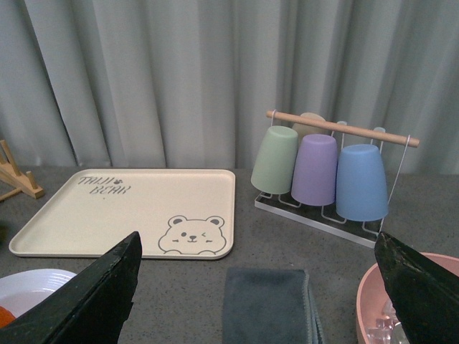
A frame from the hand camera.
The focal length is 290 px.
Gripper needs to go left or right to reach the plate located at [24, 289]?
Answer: My answer: left.
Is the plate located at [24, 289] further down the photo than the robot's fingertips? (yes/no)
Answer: Yes.
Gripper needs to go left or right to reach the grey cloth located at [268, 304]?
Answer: My answer: right.
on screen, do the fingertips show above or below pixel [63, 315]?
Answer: In the picture, the fingertips are above pixel [63, 315].
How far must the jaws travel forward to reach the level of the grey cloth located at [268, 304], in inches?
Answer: Looks like 6.4 inches.
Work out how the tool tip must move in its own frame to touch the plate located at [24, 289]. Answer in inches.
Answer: The gripper should go 11.5 inches left, 10.3 inches down and 7.2 inches forward.
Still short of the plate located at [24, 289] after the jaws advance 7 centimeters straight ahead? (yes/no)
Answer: Yes
